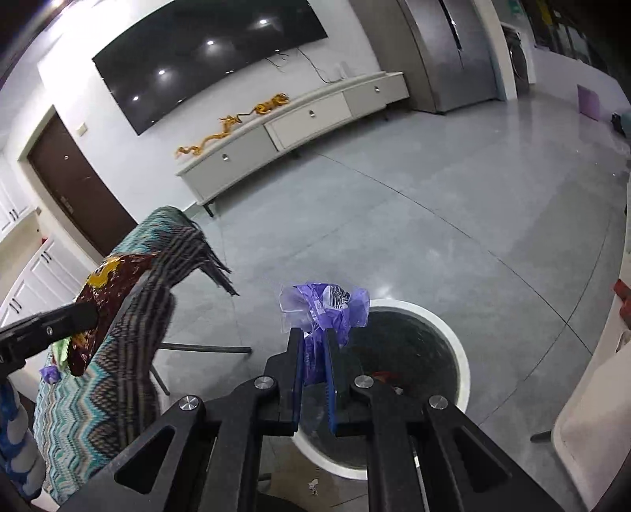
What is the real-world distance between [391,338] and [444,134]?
55.42 inches

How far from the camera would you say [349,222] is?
36.48 inches

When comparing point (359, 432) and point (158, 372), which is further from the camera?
point (158, 372)

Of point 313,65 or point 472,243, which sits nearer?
point 472,243

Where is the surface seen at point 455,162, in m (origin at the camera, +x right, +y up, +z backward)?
(0.689, 0.537, -0.921)

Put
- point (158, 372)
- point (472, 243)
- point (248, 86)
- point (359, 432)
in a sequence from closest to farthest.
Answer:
point (359, 432) < point (472, 243) < point (158, 372) < point (248, 86)

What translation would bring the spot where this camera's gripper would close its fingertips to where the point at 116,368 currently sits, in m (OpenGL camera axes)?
(-0.197, -0.058, -0.043)

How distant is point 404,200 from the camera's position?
88.4cm

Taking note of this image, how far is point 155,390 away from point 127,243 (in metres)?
0.36

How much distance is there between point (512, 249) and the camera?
553 millimetres

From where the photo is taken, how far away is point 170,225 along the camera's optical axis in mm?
414

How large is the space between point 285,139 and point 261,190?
0.39m

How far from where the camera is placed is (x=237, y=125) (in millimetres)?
1396

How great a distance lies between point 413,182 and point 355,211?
0.30 meters

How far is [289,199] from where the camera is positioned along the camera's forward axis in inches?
49.04

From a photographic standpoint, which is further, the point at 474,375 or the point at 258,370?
the point at 258,370

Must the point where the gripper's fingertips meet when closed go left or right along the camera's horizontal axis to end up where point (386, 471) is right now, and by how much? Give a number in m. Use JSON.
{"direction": "right", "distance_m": 0.016}

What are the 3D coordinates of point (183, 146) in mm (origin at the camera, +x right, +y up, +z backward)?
(-931, 932, -1403)

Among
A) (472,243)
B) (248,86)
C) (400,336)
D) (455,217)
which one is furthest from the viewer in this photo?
(248,86)

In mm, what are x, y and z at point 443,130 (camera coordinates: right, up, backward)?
(834, 909, -1169)

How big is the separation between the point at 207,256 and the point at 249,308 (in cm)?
37.8

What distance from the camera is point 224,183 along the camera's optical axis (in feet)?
4.76

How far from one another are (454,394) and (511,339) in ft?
1.19

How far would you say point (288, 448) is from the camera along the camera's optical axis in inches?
18.24

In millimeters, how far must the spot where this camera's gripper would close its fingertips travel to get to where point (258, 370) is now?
610

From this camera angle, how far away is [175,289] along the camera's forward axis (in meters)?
1.16

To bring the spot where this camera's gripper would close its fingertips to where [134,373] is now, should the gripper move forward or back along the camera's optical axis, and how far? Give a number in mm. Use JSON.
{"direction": "forward", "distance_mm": 59}
